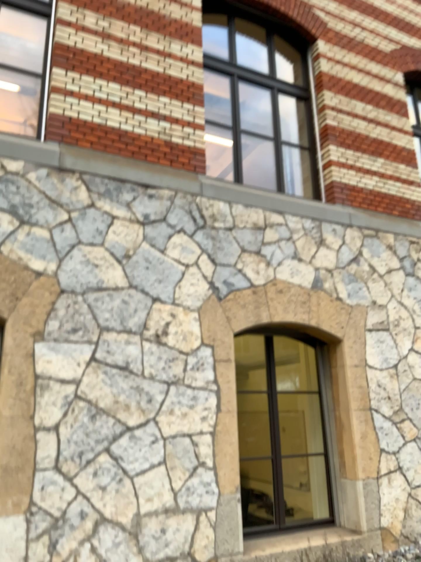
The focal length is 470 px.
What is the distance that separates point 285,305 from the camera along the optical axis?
4.73 metres

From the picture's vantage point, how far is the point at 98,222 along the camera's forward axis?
4066mm

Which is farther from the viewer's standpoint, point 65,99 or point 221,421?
point 65,99

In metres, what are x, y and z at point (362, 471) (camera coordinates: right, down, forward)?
(1.48, 1.92, 4.57)

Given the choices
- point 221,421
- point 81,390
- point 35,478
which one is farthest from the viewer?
point 221,421

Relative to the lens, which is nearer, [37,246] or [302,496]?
[37,246]

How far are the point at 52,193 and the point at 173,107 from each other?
171 centimetres

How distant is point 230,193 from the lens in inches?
190

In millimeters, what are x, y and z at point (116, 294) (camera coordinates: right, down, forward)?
(-790, 162, 3969)

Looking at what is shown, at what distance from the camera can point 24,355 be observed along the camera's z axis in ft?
11.5

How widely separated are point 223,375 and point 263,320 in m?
0.70

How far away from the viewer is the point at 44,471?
337 cm

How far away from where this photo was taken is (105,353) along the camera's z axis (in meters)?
3.79

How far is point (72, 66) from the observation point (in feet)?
14.8

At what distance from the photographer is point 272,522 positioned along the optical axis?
4594 mm

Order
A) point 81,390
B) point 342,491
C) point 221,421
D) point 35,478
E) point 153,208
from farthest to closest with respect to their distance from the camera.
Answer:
point 342,491 > point 153,208 > point 221,421 > point 81,390 > point 35,478

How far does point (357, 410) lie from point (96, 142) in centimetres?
365

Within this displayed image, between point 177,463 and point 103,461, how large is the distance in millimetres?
617

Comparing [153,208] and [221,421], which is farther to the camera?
[153,208]

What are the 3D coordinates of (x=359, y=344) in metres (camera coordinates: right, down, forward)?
(1.58, 0.73, 4.95)

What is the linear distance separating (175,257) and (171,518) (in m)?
2.17

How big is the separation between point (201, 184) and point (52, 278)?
1.77 metres

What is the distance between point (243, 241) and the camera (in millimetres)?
4715
